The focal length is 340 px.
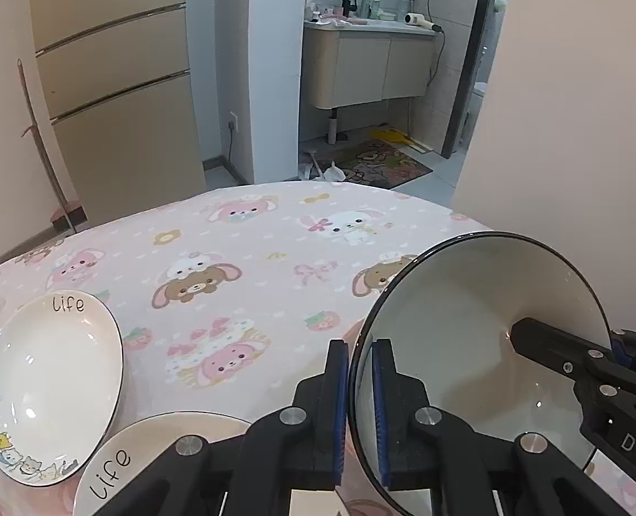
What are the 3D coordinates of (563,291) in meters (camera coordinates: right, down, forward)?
(0.107, 0.015, 0.121)

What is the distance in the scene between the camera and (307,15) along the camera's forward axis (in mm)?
1231

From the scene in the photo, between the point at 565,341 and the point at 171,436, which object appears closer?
the point at 565,341

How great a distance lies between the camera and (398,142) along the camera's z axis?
217.7cm

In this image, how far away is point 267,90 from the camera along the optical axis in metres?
1.284

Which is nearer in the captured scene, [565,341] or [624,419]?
[624,419]

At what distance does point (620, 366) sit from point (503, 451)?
69mm

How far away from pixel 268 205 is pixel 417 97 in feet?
6.411

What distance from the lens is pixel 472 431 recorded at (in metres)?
0.067

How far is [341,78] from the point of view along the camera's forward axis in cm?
141.9

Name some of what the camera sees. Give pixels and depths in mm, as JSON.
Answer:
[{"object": "pink cartoon cloth", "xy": [250, 275], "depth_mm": 349}, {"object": "beige fridge", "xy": [111, 54], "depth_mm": 785}, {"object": "bathroom doorway", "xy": [378, 54], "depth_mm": 1410}]

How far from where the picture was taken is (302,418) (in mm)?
77

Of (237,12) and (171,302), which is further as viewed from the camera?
(237,12)

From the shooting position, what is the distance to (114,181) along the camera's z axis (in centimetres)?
106.7

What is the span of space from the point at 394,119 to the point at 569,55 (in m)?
2.078

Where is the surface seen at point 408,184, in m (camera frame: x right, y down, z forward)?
(0.492, -0.407, 1.811)

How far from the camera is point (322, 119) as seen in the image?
2032mm

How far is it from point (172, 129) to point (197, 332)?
1036 mm
